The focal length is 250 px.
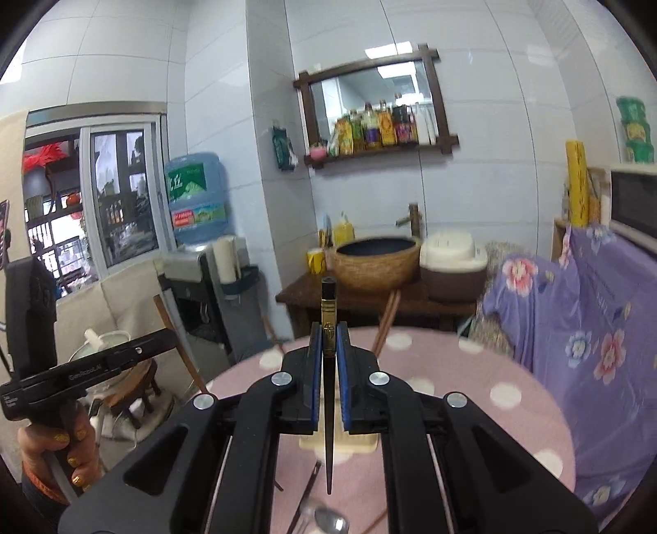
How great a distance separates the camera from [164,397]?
0.607 meters

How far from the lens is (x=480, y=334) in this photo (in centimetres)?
70.1

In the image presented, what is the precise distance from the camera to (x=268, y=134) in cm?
98.4

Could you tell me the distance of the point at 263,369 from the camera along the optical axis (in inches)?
22.93

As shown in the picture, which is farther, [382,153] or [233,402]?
[382,153]

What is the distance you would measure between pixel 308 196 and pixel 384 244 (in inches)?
18.89

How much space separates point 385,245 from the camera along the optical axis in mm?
1126

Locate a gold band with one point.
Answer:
[328,311]

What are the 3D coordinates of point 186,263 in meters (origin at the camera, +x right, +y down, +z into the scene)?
(-0.570, -0.010, 0.902)

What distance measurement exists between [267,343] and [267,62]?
1394mm

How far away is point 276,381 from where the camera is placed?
77mm

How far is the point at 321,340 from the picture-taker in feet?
0.362

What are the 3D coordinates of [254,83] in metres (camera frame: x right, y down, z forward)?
(-0.325, -0.802, 0.863)

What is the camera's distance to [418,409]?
63 mm

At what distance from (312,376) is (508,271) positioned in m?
0.831

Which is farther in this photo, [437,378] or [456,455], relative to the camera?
[437,378]

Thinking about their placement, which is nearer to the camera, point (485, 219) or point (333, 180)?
point (485, 219)

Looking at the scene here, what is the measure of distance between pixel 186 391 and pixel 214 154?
46.21 inches
